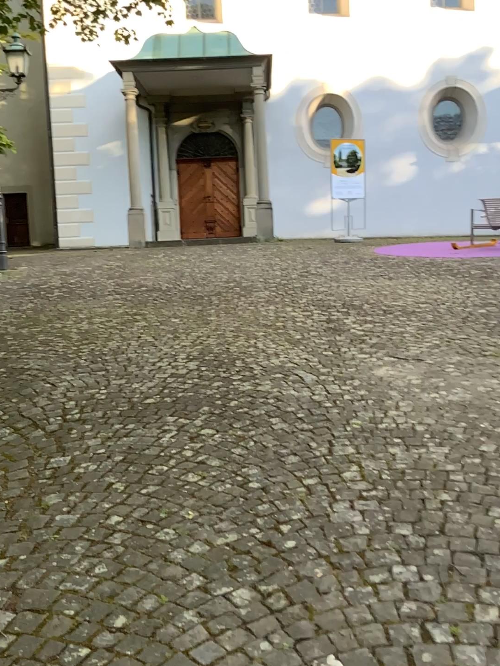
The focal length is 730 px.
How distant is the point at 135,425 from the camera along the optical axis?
4.06 meters

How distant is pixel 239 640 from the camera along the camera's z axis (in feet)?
6.73

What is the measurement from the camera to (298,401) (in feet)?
14.2

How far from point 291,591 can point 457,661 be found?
552mm

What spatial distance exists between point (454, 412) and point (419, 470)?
2.87 ft

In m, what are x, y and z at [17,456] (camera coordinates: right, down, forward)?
(-1.15, 0.61, 3.73)

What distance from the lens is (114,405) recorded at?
448cm

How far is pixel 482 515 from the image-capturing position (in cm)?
269

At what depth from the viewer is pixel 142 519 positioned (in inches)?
113

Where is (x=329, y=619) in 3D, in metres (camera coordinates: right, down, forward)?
(0.22, 0.80, 2.11)

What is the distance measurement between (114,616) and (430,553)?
1017 mm

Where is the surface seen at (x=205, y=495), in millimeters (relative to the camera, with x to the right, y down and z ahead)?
(-183, 661, 3052)

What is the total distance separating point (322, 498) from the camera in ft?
9.67

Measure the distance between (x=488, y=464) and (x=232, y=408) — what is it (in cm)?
157

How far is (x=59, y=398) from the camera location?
15.4ft

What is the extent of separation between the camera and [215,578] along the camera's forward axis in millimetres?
2392
